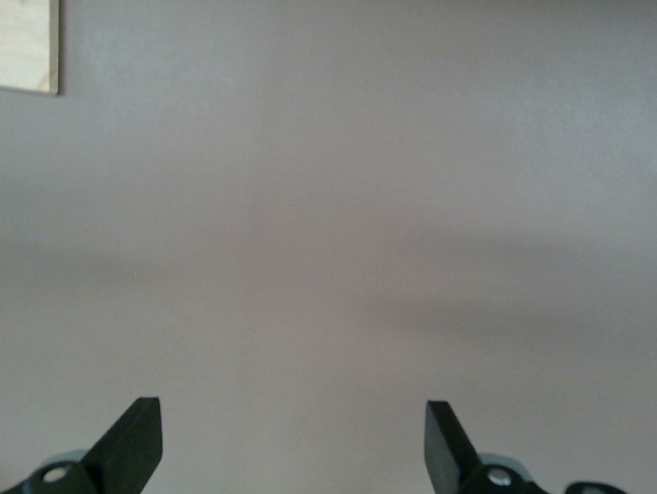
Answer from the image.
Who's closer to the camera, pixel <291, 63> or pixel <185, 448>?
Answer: pixel <291, 63>
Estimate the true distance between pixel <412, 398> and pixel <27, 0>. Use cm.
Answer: 64.9 centimetres
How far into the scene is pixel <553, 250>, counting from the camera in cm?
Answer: 54.9 centimetres
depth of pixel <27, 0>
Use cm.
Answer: 47.8 centimetres
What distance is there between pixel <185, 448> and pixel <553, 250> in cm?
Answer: 55.1 centimetres
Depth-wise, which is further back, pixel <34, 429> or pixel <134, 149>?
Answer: pixel <34, 429>
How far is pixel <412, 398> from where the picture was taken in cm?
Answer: 59.7 centimetres
